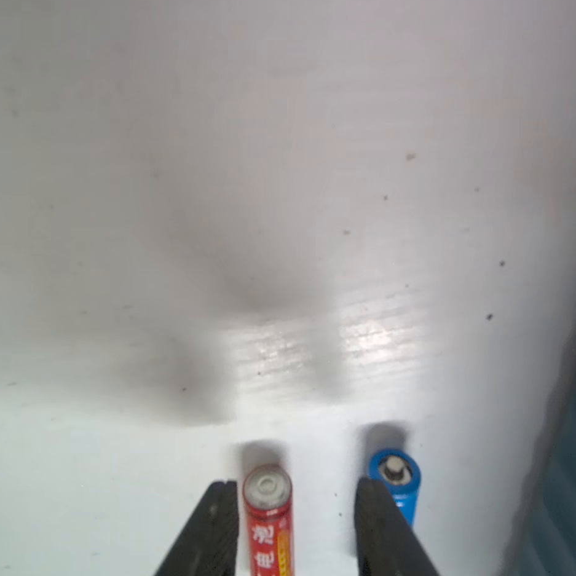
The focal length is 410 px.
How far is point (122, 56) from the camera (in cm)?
7.0
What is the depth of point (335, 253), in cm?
8.9
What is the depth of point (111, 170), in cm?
7.7
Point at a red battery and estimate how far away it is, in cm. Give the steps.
Location: (268, 546)
Opposite edges: (248, 544), (293, 543)
Apparent size = √((293 − 248)² + (544 − 543)²) = 45 px
Actual size ≈ 1.2 cm
Depth = focal length × actual size ÷ apparent size = 410 × 1.2 ÷ 45 = 10.9 cm
